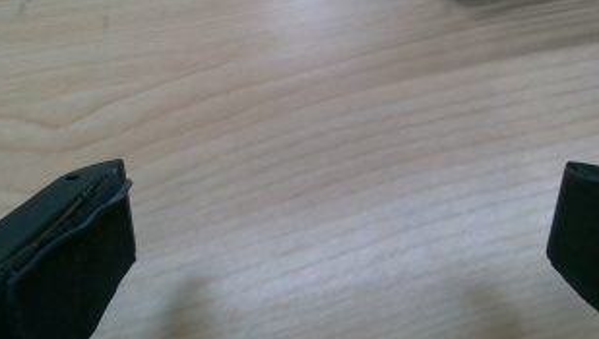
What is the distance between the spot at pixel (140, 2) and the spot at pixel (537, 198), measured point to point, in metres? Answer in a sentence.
distance from the spot at pixel (140, 2) to the spot at pixel (537, 198) is roughly 0.166 metres
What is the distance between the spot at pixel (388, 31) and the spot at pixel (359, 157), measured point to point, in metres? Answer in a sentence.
distance from the spot at pixel (388, 31) to the spot at pixel (359, 157) is roughly 0.059 metres
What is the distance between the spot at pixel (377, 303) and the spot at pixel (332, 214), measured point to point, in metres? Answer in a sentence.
distance from the spot at pixel (377, 303) to the spot at pixel (332, 214) is roughly 0.028 metres
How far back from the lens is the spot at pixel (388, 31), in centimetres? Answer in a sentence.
The spot at pixel (388, 31) lies at roughly 16.1 centimetres from the camera.
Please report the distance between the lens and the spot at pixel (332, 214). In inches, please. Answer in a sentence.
Measured from the camera, the spot at pixel (332, 214) is 4.8 inches away.
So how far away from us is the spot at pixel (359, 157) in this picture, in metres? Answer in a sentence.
In this image, the depth of the spot at pixel (359, 157) is roughly 0.132 metres.
